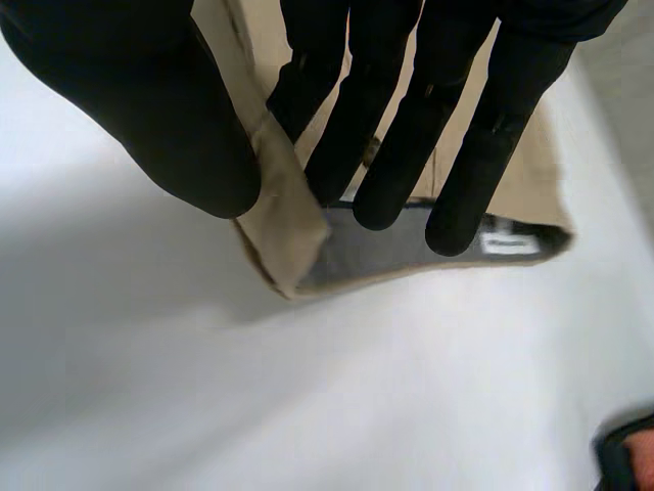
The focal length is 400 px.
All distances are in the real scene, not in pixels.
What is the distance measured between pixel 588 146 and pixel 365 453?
527 millimetres

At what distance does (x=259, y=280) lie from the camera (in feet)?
0.76

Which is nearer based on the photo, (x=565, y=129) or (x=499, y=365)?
(x=499, y=365)

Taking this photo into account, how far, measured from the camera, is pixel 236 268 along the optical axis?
225 mm

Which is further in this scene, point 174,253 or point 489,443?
point 489,443

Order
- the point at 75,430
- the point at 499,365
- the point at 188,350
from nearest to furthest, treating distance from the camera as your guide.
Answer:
the point at 75,430
the point at 188,350
the point at 499,365

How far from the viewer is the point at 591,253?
45.0 cm

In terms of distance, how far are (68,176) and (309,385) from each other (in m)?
0.17

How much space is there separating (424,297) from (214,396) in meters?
0.16

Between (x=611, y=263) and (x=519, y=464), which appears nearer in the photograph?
(x=519, y=464)

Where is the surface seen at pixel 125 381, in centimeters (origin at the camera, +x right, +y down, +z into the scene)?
(-9.2, 6.4, 18.5)

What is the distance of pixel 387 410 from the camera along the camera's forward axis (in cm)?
25.0

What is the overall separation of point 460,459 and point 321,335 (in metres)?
0.14

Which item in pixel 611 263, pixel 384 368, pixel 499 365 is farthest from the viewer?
pixel 611 263

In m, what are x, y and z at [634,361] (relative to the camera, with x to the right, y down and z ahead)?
(0.335, 0.129, 0.430)

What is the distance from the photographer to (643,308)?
48.8cm

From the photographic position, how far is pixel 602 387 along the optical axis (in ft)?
1.25

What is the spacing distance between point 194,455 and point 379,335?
0.13m

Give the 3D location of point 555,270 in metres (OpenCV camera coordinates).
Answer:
(0.227, 0.028, 0.392)

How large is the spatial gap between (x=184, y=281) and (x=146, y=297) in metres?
0.02

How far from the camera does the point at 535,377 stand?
33.3 centimetres

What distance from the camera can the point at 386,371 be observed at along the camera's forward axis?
0.845 ft

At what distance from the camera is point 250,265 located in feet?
0.75
